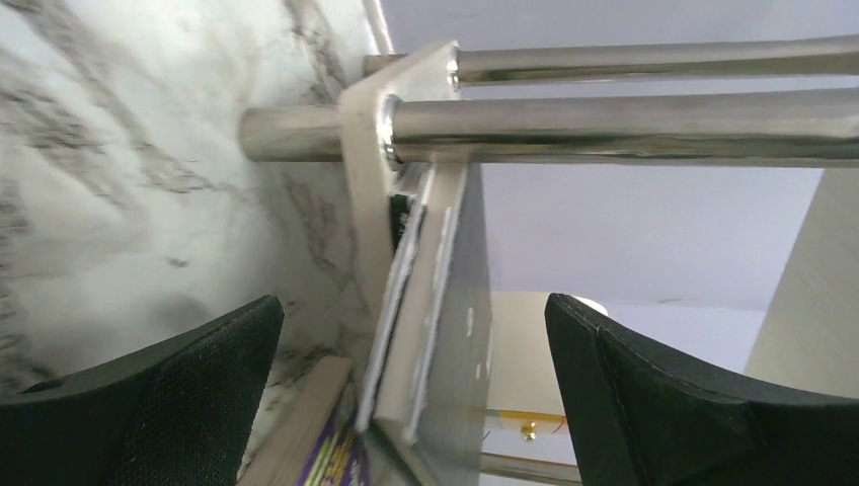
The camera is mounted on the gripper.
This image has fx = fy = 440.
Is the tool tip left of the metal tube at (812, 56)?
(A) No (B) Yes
B
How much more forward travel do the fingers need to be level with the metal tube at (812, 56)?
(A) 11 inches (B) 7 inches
B
